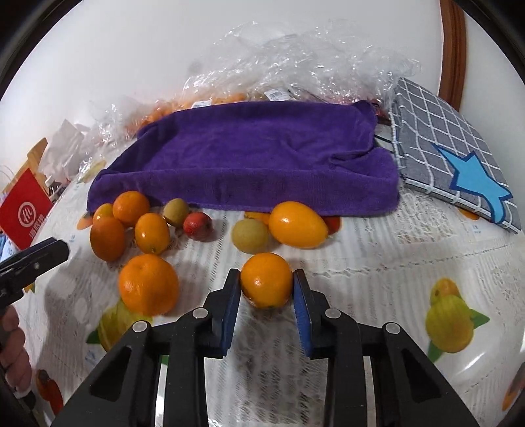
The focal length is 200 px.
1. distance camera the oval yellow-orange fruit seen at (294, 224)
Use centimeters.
13.6
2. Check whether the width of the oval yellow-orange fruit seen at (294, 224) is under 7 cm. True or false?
true
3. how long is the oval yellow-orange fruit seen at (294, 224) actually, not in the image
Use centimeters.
4.3
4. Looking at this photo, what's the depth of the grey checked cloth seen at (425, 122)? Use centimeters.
22.7
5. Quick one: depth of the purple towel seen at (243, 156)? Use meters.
0.232
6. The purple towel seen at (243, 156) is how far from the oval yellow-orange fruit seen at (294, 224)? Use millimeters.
134
